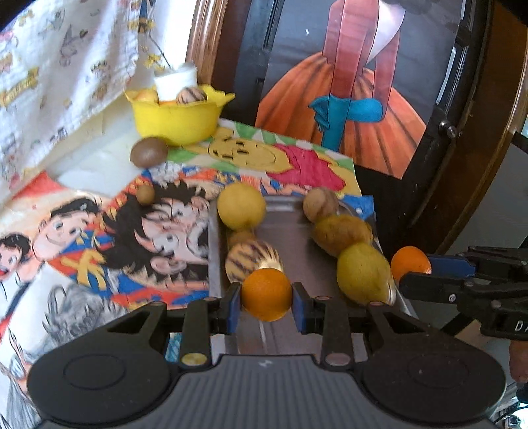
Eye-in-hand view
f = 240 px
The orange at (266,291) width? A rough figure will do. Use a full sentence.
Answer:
Measured across, the orange at (266,291) comes to 0.03 metres.
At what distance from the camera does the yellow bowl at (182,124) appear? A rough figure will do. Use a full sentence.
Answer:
The yellow bowl at (182,124) has a depth from the camera of 0.38 metres.
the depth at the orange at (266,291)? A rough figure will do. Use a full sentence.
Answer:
The photo places the orange at (266,291) at a depth of 0.13 metres.
